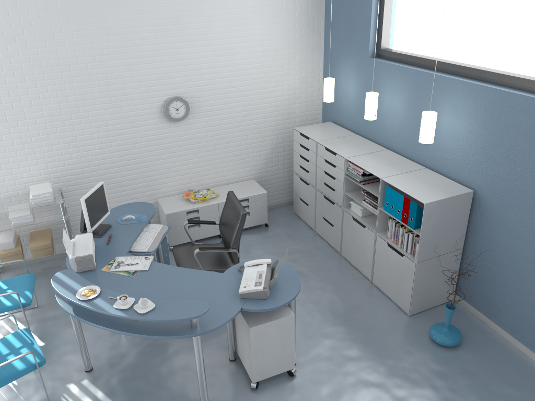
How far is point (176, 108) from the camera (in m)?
5.112
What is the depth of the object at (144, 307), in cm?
301.5
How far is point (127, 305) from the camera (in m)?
3.047
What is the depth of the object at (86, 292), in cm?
316.4
